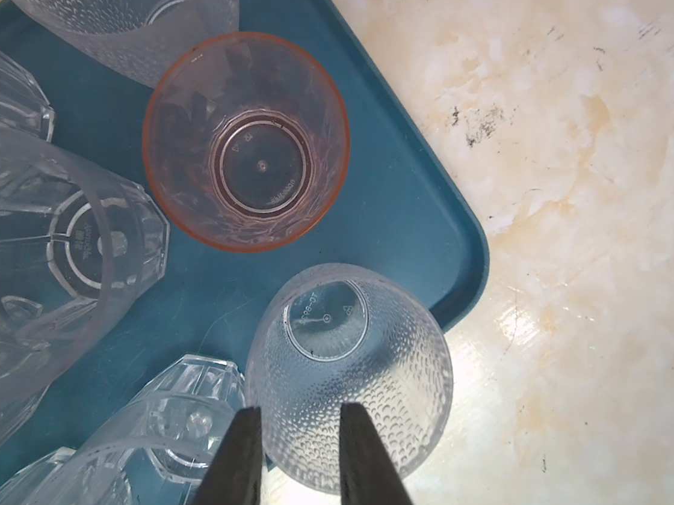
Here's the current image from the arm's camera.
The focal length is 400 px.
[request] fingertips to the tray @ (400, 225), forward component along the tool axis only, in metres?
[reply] ~0.131 metres
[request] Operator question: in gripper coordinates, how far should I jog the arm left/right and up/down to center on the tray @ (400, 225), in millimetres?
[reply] 58 millimetres right, 22 millimetres down
